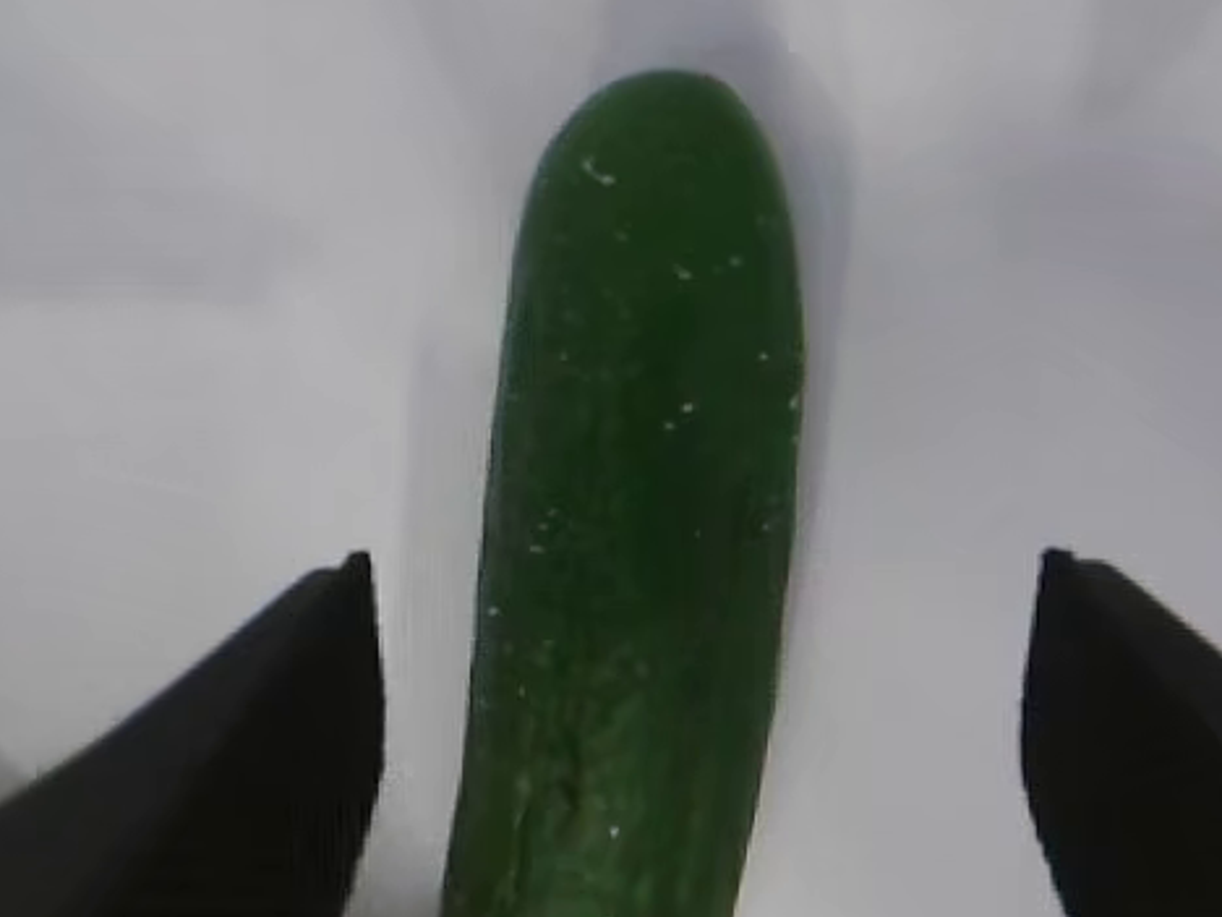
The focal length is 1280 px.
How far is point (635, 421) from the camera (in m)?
0.150
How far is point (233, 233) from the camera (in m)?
0.190
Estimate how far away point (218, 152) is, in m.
0.190
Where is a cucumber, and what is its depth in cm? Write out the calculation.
Location: (643, 440)
Edges: (480, 554), (783, 594)
Size in pixels = √((783 - 480)² + (594 - 554)²) = 306 px
Physical size ≈ 3.9 cm
Depth = focal length × physical size / size in pixels = 1280 × 3.9 / 306 = 16.3 cm
